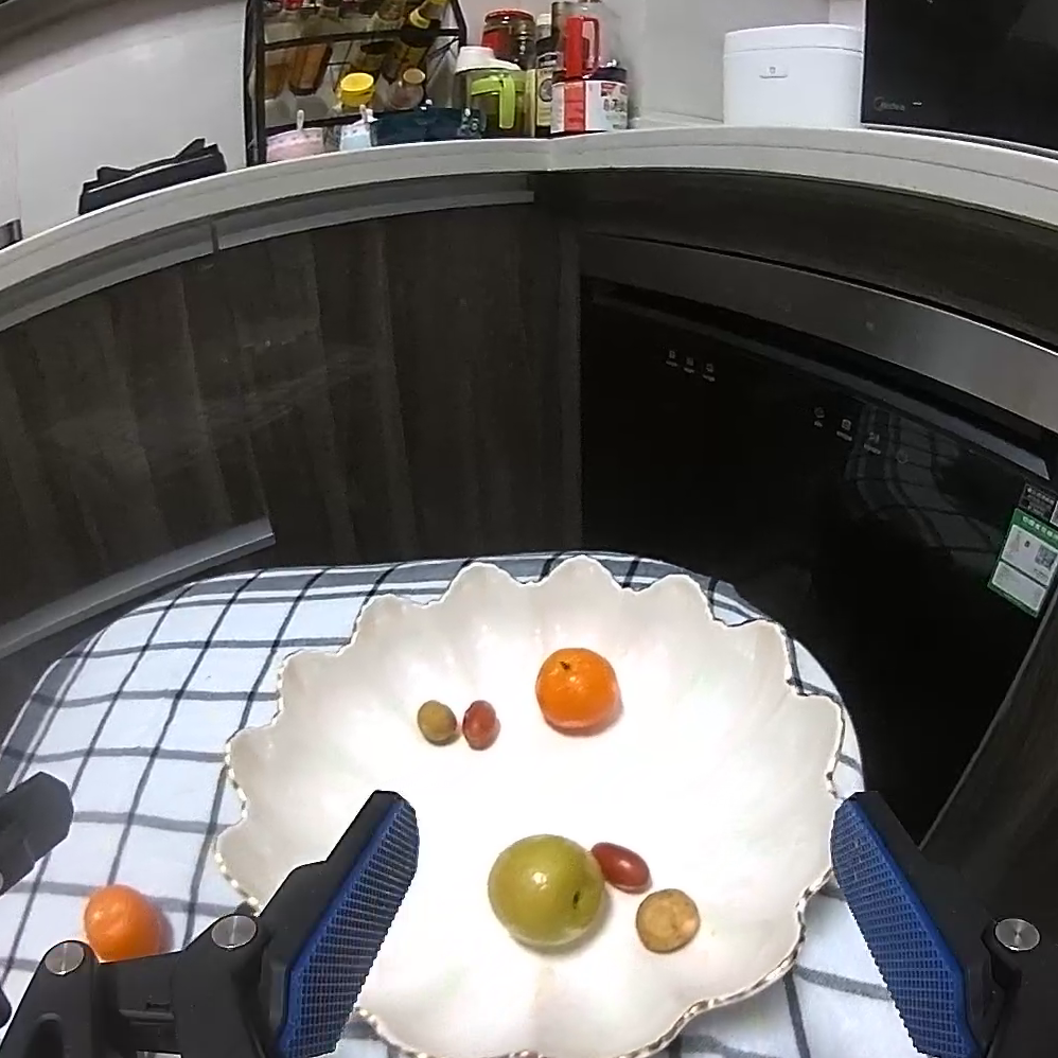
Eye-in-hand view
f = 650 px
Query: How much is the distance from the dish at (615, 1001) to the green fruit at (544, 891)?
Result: 5.6 cm.
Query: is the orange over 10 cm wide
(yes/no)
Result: No.
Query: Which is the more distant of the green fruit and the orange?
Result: The orange.
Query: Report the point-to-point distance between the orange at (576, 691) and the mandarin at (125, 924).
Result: 27.0 cm.
